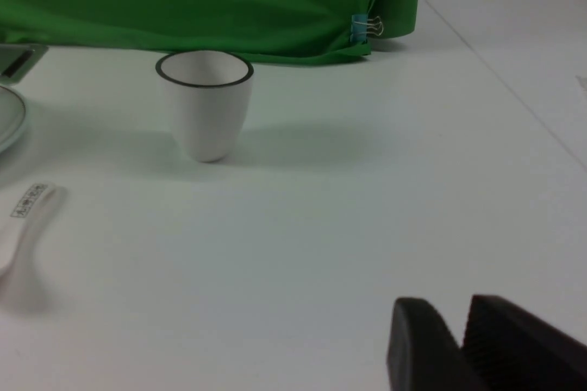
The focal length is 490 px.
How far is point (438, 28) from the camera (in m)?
0.78
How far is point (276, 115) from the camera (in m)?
0.51
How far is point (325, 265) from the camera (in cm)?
33.5
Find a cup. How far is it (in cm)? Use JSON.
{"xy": [206, 75], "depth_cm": 41.9}
